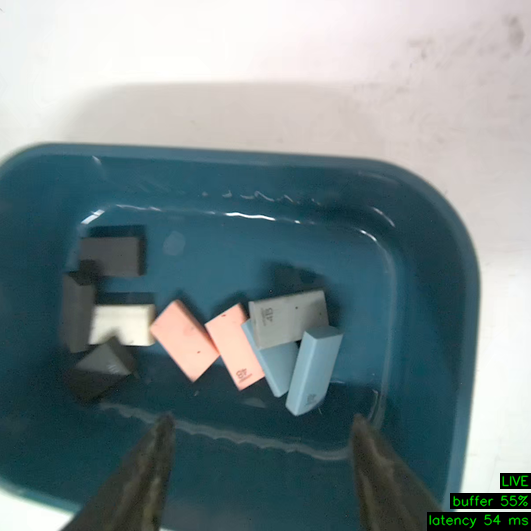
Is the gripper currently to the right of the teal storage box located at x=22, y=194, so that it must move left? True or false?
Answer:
True.
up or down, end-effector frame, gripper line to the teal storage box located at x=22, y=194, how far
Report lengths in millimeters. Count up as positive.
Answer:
+47
